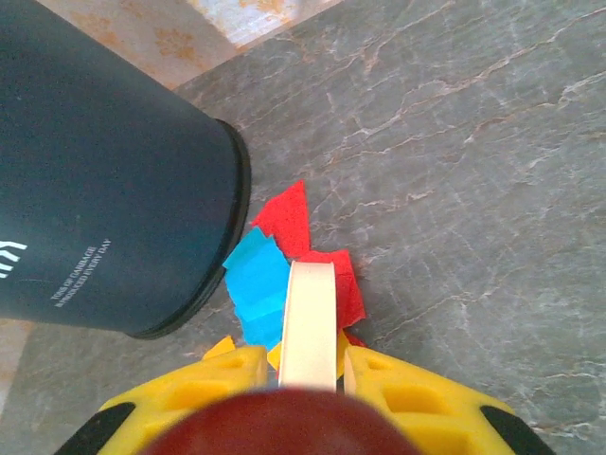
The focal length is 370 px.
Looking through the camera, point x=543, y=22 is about 8.3 inches away.
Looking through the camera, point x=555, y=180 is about 7.1 inches away.
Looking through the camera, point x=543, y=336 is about 6.5 inches away.
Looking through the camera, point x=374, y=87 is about 10.7 inches away.
